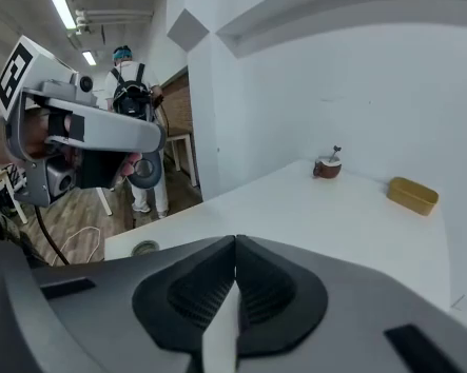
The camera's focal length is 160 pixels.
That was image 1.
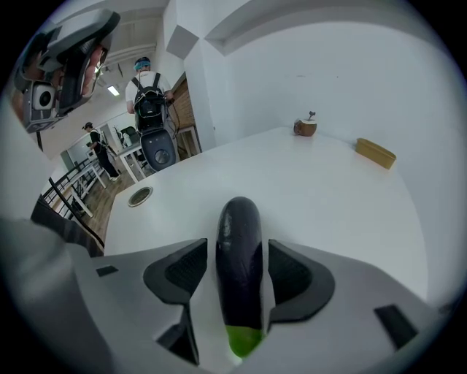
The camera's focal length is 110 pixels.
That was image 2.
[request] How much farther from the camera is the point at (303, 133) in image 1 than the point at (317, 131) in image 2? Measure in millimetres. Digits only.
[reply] 242
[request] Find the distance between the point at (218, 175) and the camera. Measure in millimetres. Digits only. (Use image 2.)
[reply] 243
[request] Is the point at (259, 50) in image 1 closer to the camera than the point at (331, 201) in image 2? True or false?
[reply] False
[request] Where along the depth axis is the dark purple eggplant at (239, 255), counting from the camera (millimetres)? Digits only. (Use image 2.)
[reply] 90
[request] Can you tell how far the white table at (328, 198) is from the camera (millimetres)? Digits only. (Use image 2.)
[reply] 158
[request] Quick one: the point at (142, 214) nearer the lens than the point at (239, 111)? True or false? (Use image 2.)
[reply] True
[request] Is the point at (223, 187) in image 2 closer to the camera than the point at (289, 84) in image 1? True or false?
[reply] True
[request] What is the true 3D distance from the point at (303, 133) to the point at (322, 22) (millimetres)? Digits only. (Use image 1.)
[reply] 515
